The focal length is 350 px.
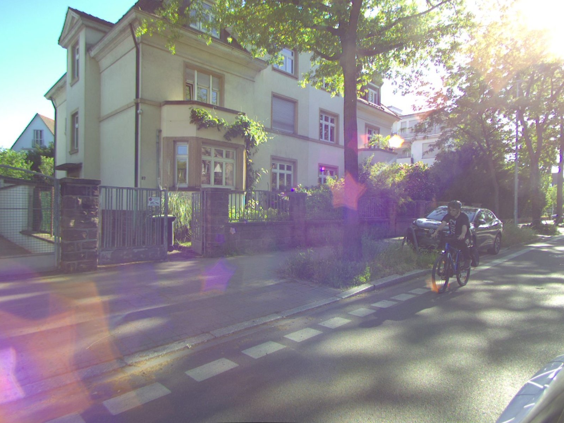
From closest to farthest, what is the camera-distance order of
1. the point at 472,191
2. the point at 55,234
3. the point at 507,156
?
the point at 55,234, the point at 472,191, the point at 507,156

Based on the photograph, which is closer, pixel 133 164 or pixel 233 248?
pixel 233 248

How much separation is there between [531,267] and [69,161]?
744 inches

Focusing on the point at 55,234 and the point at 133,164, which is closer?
the point at 55,234

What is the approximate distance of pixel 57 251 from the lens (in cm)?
711

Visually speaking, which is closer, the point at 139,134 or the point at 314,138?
the point at 139,134

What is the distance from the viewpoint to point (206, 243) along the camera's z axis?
30.4 feet

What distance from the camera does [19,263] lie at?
6184 mm

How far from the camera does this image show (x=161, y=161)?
13.3m

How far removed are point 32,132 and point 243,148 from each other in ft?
170

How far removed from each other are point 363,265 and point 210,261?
3540 millimetres

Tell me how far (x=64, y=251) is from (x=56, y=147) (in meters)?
17.9

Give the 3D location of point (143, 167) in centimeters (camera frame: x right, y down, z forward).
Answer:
(-523, -157, 1282)

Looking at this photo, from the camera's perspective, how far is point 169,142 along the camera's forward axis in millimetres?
13063

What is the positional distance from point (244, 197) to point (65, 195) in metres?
9.05

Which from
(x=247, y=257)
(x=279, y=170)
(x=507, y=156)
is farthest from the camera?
(x=507, y=156)

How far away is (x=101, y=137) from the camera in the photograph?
1545cm

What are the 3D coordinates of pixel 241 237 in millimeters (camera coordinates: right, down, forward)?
(-1167, 714, 9867)

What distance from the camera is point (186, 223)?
1182 centimetres

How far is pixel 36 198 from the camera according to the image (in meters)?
9.31

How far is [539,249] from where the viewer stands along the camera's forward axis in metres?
14.2

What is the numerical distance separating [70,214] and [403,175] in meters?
19.0

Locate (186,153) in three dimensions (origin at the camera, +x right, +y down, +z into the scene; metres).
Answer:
(-3.68, -2.16, 13.25)
